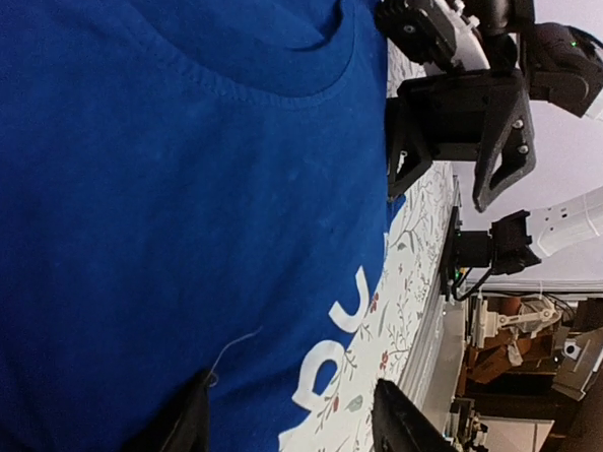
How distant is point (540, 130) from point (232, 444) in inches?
29.15

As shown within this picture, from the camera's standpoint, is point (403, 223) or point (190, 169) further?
point (403, 223)

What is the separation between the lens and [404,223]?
1.006 feet

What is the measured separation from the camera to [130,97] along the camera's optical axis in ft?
0.22

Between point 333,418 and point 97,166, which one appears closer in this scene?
point 97,166

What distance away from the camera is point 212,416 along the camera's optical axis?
0.297ft

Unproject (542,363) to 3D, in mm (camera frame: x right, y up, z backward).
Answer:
(2930, -1658, -3280)

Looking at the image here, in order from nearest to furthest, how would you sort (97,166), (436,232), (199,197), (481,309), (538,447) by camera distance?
(97,166), (199,197), (436,232), (481,309), (538,447)

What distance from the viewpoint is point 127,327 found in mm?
69

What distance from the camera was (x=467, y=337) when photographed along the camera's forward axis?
95.8cm

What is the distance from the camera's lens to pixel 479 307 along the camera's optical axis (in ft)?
3.96

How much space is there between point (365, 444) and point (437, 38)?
0.971 feet

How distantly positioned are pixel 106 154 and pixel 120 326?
3.7 centimetres

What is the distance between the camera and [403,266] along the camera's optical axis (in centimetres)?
30.0

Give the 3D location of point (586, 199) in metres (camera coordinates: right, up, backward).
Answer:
(0.394, 0.035, -0.366)

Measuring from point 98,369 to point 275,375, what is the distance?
6.5 cm

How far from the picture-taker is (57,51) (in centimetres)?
5.1

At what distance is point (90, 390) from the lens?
60mm

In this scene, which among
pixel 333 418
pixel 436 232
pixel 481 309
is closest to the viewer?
pixel 333 418

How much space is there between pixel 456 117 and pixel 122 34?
0.767 feet

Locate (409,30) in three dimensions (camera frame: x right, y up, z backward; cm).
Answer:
(6.9, 12.3, -18.9)

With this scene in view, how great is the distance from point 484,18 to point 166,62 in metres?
0.26

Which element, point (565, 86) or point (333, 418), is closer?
point (333, 418)
